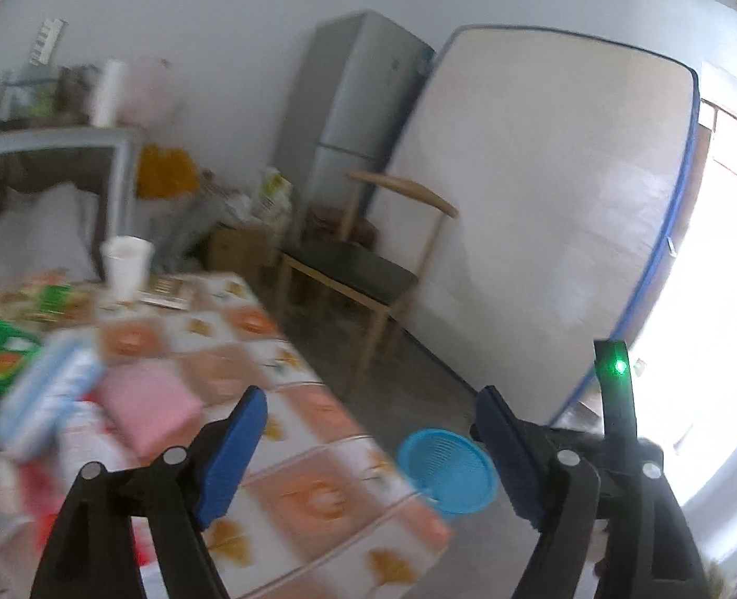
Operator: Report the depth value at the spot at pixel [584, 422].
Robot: 132.7cm
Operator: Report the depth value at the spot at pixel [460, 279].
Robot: 139.4cm
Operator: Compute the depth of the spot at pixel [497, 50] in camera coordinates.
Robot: 120.3cm
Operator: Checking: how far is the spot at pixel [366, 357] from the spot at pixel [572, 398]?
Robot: 81.1cm
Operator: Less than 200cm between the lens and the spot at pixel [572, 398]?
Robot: yes
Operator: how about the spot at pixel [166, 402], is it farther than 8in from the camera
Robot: yes
